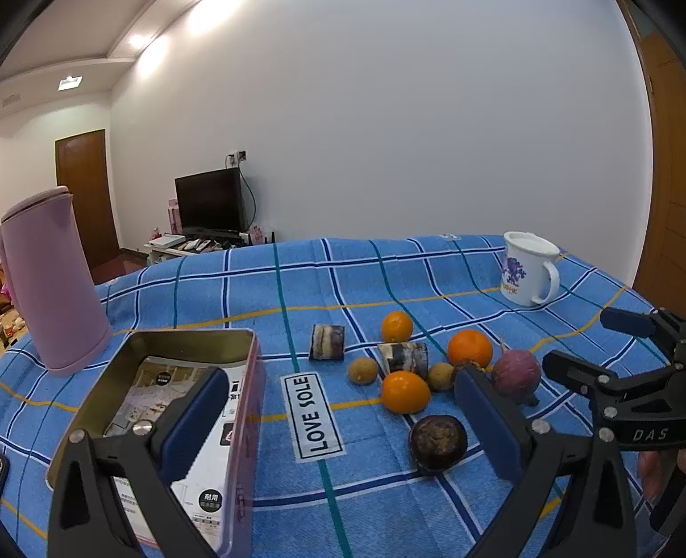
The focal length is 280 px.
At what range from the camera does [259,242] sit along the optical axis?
1.63 meters

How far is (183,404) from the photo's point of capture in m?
0.08

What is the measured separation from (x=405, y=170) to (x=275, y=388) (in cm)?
127.7

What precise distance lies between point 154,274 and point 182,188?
1.88 m

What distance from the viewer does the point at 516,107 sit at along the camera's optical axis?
0.89m

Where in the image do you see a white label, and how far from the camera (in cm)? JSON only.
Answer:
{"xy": [314, 415], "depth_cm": 20.2}

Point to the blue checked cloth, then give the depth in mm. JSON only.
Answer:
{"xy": [438, 513], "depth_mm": 117}

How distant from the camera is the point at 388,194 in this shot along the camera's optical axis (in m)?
1.35

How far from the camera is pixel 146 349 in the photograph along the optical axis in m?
0.24

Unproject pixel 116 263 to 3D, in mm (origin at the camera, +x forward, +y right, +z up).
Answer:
(2852, -3183, 264)

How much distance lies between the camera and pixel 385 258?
0.42 metres

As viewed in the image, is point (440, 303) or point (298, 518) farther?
point (440, 303)

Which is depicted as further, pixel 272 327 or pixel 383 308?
pixel 383 308

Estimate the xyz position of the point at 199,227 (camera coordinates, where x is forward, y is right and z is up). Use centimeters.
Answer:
(187.7, -110.4, 40.6)

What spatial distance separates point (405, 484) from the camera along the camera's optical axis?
0.14 m

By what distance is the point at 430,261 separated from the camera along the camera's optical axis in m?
0.42

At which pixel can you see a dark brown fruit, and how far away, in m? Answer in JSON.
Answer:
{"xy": [438, 442], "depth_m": 0.150}

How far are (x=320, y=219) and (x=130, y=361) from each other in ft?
4.70

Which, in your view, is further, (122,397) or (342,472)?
(122,397)

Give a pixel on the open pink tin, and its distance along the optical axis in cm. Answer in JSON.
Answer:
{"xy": [242, 414], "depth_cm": 15.7}

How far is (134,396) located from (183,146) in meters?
2.39
